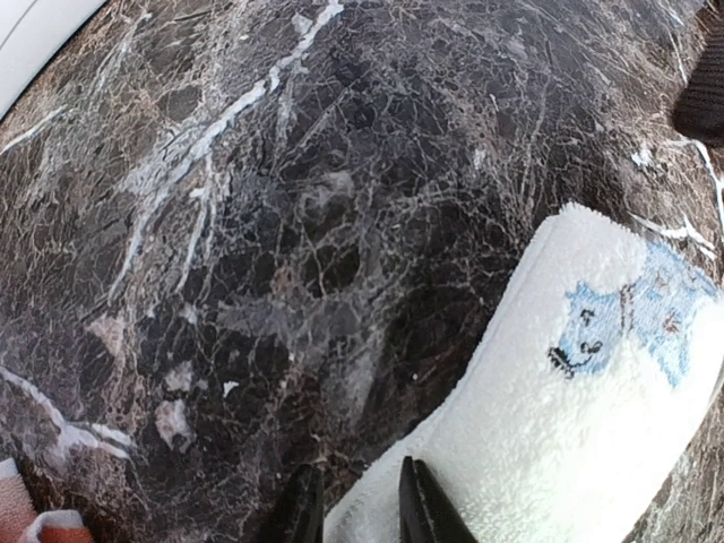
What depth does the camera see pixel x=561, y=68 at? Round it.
It's about 0.15 meters away.
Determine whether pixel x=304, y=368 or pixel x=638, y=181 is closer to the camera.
Pixel x=304, y=368 is closest.
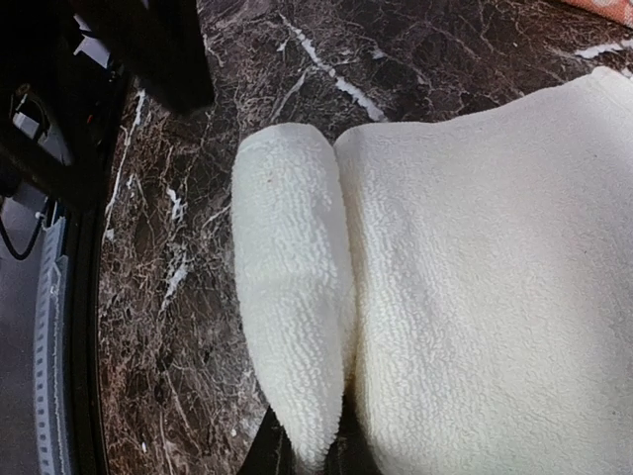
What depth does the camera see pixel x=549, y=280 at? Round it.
It's about 0.08 meters away.
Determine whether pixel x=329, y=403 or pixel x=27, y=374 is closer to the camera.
Pixel x=329, y=403 is closest.
